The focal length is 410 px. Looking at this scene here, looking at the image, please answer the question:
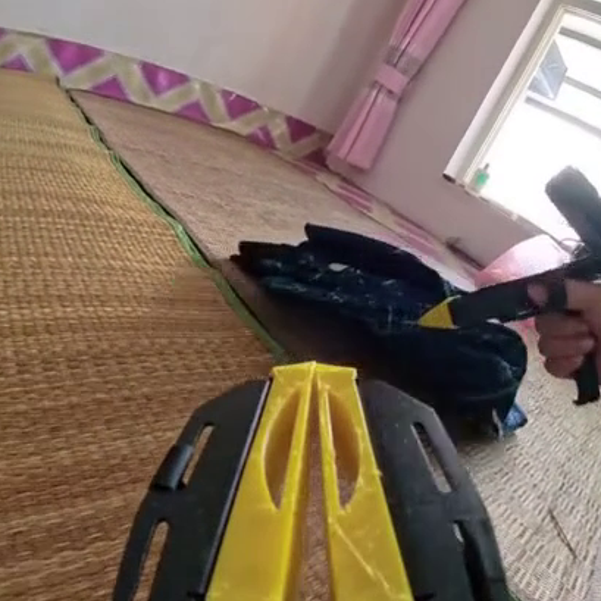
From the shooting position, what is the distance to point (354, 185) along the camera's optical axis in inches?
120.03

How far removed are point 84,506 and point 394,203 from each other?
293.7 cm

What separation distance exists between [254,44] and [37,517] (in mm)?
2948

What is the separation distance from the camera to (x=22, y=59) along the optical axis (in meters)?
1.776

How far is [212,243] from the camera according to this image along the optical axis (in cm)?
74.7

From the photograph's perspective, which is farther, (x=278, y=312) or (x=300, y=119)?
(x=300, y=119)

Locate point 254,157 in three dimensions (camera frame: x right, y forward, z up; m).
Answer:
(-0.236, 2.070, 0.730)

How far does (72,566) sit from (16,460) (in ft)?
0.287

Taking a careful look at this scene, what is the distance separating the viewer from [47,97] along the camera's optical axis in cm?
141.8

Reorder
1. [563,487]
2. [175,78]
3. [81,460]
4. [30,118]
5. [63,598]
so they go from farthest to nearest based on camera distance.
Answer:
[175,78] > [30,118] > [563,487] > [81,460] > [63,598]

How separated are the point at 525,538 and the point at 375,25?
3.396m

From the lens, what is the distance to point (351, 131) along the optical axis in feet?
9.622

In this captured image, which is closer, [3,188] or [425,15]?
[3,188]

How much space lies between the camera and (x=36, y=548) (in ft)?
0.620

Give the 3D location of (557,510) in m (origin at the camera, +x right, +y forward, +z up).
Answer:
(0.377, 0.478, -0.296)

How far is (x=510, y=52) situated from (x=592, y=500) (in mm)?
2843

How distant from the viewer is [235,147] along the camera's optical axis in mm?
2113

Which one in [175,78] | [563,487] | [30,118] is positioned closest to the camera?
[563,487]

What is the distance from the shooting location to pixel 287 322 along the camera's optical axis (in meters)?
0.586

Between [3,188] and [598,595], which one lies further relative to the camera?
[3,188]

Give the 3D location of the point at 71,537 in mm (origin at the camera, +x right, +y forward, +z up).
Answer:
(-146, 207, -140)

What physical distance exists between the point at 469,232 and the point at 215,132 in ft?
5.563

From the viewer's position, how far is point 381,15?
9.025ft
